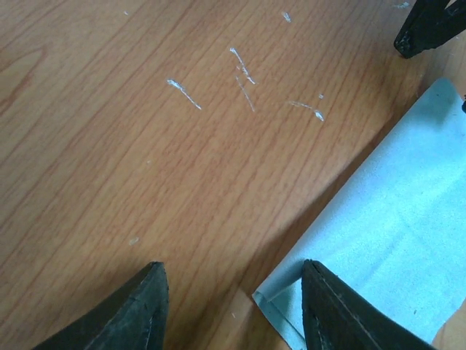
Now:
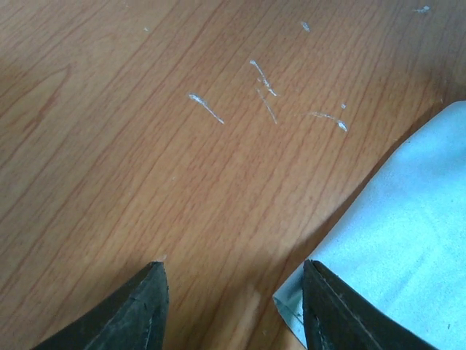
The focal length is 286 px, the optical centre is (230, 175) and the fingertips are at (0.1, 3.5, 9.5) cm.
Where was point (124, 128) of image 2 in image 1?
[100, 111]
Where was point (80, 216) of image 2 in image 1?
[51, 197]
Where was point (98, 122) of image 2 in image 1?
[73, 104]
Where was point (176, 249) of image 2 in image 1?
[149, 232]
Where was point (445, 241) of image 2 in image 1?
[415, 231]
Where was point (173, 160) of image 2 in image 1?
[149, 144]
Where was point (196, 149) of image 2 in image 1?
[173, 134]
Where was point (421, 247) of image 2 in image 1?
[391, 235]
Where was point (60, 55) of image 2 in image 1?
[35, 35]
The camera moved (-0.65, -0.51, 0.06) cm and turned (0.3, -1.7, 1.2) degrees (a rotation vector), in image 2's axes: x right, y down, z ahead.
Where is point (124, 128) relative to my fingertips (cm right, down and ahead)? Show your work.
Match in image 1: (100, 111)
Lens distortion: small
With the camera's turn undone = (100, 111) rotated by (-0.3, 1.7, -1.2) degrees = (109, 116)
Disparity in x = 109 - 124 = -15 px
Pixels from centre = 109 - 230 = -121 px
Depth = (focal length × move right - pixels from centre × move ahead) / disparity = (286 × (-0.65) - (-121) × 0.06) / (-15) = (-185.9 - (-7.26)) / (-15) = -178.64 / (-15) = 11.9 cm
Right of the camera = (x - centre x) × depth / focal length = (124 - 230) × 11.9 / 286 = -4.4 cm
Down from the camera = (y - centre y) × depth / focal length = (128 - 175) × 11.9 / 286 = -2.0 cm
From the fingertips = (right, down, depth) - fingertips = (-4.4, -2.0, 11.9) - (0.1, 3.5, 9.5) = (-4.5, -5.5, 2.4) cm
Would the fingertips close on that exact spot? no
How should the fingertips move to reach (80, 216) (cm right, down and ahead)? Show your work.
Match in image 1: (51, 197)
Lens distortion: small
With the camera's turn undone = (51, 197) rotated by (-0.3, 1.7, -1.2) degrees = (63, 202)
Disparity in x = 63 - 80 = -17 px
Pixels from centre = 63 - 230 = -167 px
Depth = (focal length × move right - pixels from centre × move ahead) / disparity = (286 × (-0.65) - (-167) × 0.06) / (-17) = (-185.9 - (-10.02)) / (-17) = -175.88 / (-17) = 10.3 cm
Right of the camera = (x - centre x) × depth / focal length = (80 - 230) × 10.3 / 286 = -5.4 cm
Down from the camera = (y - centre y) × depth / focal length = (216 - 175) × 10.3 / 286 = 1.5 cm
From the fingertips = (right, down, depth) - fingertips = (-5.4, 1.5, 10.3) - (0.1, 3.5, 9.5) = (-5.5, -2.0, 0.8) cm
Would the fingertips close on that exact spot? no
